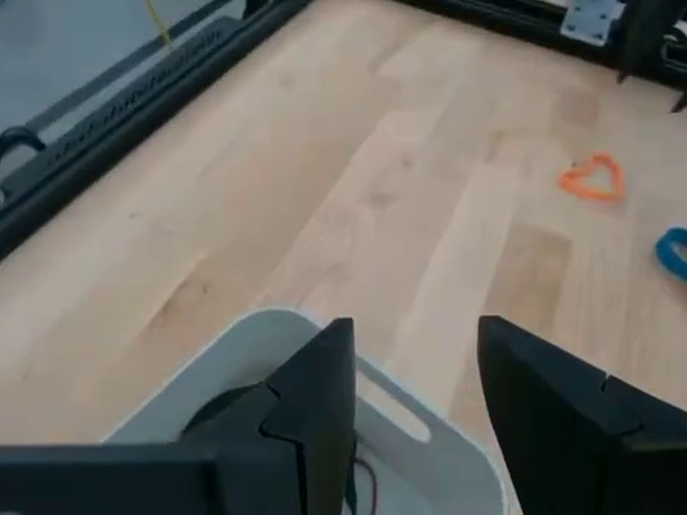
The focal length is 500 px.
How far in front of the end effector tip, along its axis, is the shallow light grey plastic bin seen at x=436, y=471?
About 8.3 cm.

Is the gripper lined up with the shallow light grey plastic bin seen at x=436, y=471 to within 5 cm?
No.

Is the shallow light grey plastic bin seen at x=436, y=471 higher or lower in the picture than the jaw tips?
Lower.

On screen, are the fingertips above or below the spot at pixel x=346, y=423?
Above.

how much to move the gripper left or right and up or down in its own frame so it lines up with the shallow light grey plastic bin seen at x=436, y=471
Right: 2.1 cm, down: 12.2 cm.

